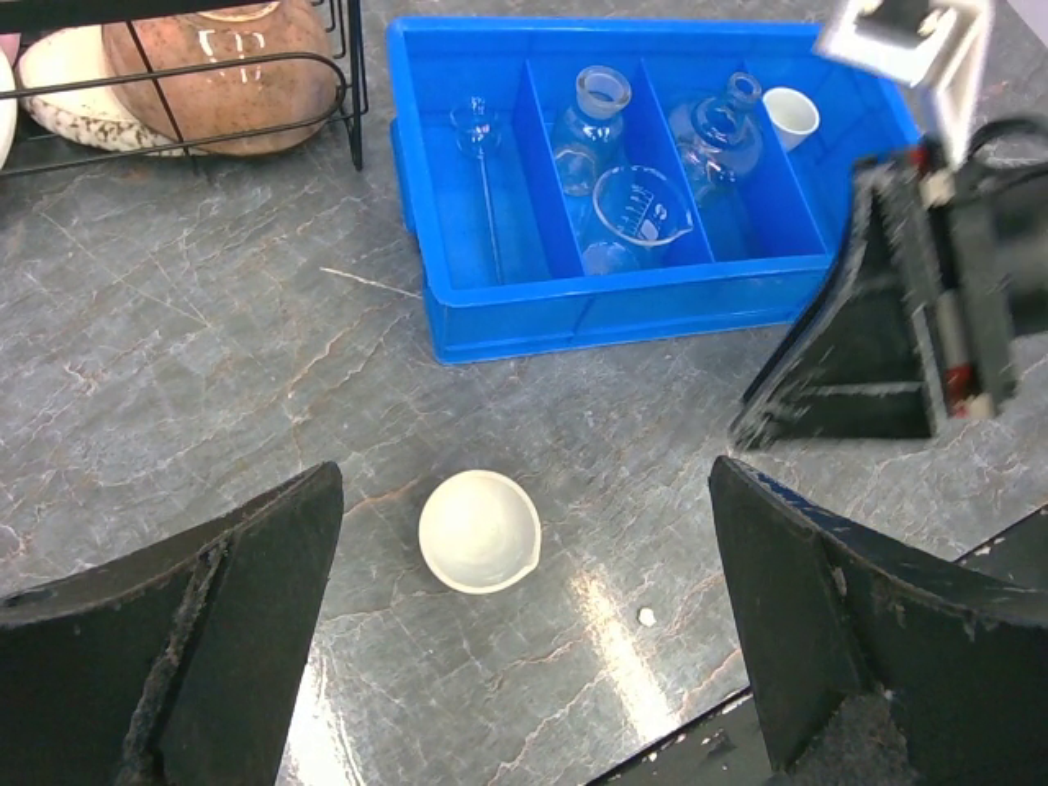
<question>How far is it from the small white dish at (478,524) over to the little white cup at (791,110)?</question>
<answer>0.386 m</answer>
<question>What's the actual width across the small white dish at (478,524)?</question>
<answer>0.064 m</answer>
<question>How far does the small white dish at (478,524) lie from the point of view of this shot?</question>
<answer>0.351 m</answer>
